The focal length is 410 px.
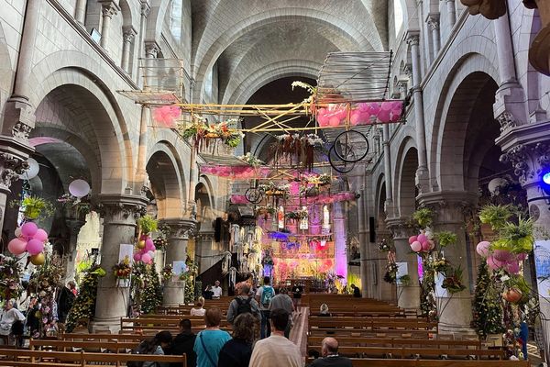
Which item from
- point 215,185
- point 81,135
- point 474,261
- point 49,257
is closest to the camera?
point 49,257

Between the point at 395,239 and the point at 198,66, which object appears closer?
the point at 395,239

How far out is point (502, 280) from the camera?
6.26 metres

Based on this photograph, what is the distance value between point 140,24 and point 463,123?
10.6 metres

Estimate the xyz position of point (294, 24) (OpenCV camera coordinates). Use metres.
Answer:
(1.19, -9.64, 24.70)

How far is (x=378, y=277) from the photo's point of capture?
2067cm

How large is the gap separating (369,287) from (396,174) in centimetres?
794

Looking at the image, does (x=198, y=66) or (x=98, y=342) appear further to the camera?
(x=198, y=66)

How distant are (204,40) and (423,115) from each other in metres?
12.5

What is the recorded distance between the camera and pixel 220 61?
25453 mm

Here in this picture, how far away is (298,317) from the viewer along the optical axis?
16922mm

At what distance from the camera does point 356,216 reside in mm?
27172

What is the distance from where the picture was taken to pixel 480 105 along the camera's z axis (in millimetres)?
10656

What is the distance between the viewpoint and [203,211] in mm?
23453

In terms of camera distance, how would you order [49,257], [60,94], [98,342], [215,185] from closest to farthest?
1. [98,342]
2. [49,257]
3. [60,94]
4. [215,185]

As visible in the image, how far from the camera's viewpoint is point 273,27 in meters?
24.7

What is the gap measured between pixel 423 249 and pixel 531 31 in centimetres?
583

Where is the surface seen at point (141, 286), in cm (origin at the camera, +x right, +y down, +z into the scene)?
(-412, 319, 1259)

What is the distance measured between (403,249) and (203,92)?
12.3m

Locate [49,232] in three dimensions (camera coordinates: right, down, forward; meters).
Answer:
(-10.22, 2.23, 18.50)

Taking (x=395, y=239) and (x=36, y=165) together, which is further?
(x=395, y=239)

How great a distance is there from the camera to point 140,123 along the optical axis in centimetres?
1309

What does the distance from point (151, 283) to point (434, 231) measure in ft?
31.3
